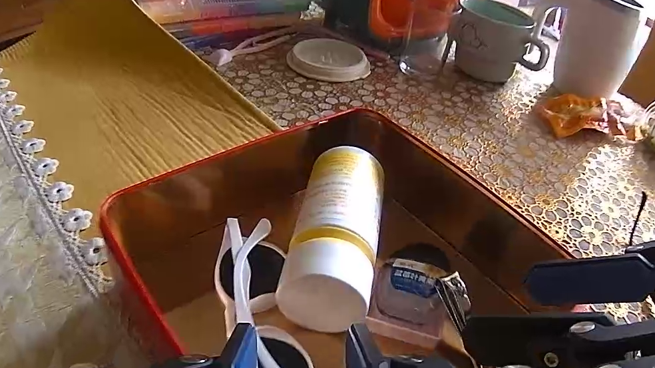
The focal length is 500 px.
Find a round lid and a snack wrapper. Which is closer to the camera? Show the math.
Round lid: pixel (326, 58), depth ≈ 48.8 cm
Snack wrapper: pixel (580, 112), depth ≈ 43.8 cm
Depths: 43.8 < 48.8
Closer to the camera: snack wrapper
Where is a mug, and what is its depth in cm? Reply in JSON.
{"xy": [494, 38], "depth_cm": 46.0}
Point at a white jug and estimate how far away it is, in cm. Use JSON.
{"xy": [596, 45], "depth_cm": 44.1}
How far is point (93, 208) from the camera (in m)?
0.315
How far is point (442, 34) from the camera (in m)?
0.486
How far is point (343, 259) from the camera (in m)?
0.228
